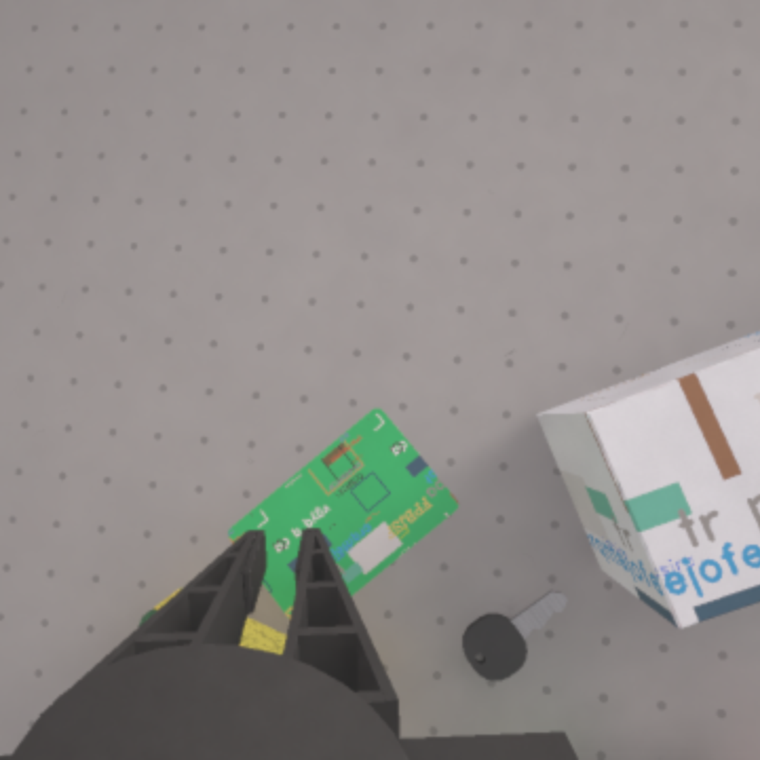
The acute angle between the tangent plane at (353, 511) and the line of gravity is 90°.
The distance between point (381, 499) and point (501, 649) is 7.4 centimetres.
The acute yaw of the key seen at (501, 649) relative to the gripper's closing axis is 34°.
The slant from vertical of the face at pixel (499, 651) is 90°.
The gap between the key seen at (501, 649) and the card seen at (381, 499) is 3.8 centimetres.
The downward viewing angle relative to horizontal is 85°.
